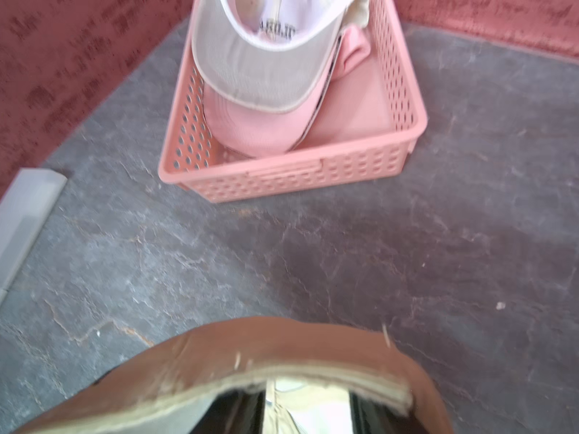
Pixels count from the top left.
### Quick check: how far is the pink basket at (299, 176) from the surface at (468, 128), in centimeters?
20.0 cm

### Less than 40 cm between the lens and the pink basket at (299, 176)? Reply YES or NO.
YES

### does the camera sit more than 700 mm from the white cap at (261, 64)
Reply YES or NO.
NO

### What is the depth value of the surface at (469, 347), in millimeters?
200 mm

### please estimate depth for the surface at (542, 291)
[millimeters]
198 mm

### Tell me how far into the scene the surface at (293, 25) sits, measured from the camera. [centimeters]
32.8 cm

